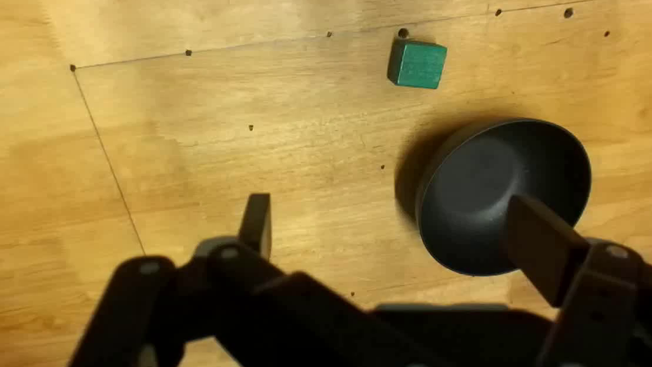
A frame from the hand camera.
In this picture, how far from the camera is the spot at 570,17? 41 centimetres
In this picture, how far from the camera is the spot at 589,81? 44 centimetres
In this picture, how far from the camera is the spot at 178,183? 43 centimetres
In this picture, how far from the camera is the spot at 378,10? 39 centimetres
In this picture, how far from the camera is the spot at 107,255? 45 centimetres
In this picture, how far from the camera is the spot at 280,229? 46 centimetres
